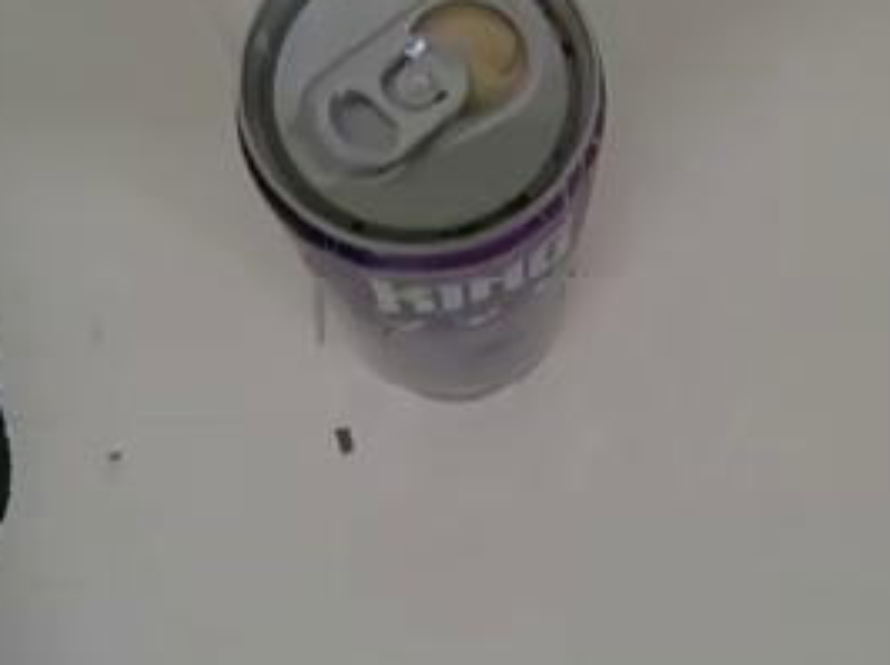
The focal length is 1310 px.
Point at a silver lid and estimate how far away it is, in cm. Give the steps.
Position in the image: (419, 91)
Endpoints: (282, 145), (558, 35)
Size in the image = √((558 − 282)² + (145 − 35)²) = 297 px
True size ≈ 4.4 cm
Depth = focal length × true size ÷ size in the image = 1310 × 4.4 ÷ 297 = 19.4 cm
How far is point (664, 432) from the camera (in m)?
0.333
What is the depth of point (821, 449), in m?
0.334
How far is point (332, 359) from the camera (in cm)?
33.3
